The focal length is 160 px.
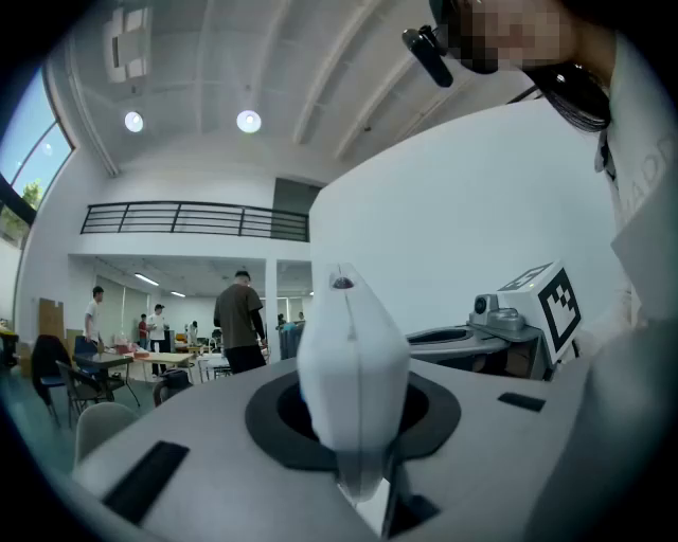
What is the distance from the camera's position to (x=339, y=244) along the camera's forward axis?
7.826 ft

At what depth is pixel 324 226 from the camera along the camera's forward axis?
291.7 cm

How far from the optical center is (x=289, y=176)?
13.101 ft

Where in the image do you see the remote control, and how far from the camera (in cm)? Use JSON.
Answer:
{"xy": [352, 381], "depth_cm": 4.6}

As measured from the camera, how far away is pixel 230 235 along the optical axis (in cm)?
288.8

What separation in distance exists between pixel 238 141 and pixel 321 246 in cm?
418.6

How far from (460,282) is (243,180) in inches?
187.68

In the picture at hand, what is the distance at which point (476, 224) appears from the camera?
873 mm

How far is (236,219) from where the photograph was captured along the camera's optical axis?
122.38 inches

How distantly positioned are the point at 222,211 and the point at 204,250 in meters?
1.025

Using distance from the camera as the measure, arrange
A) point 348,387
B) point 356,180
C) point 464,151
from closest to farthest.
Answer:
point 348,387 → point 464,151 → point 356,180

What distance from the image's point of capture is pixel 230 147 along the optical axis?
10.545ft

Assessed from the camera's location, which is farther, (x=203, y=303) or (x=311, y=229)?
(x=203, y=303)

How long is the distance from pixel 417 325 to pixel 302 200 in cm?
418.3

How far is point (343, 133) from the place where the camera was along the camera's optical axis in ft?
13.186

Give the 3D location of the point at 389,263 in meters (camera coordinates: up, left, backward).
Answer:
(0.085, -0.442, -1.535)

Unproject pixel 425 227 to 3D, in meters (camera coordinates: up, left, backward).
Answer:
(0.369, -0.668, -1.216)

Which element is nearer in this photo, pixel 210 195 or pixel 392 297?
pixel 392 297
